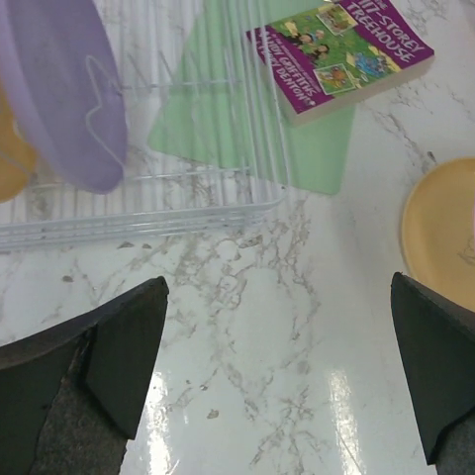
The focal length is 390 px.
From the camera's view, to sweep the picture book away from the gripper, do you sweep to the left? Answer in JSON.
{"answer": "no"}
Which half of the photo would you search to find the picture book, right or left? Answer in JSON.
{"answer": "right"}
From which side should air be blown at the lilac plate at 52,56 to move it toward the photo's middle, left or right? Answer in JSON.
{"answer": "left"}
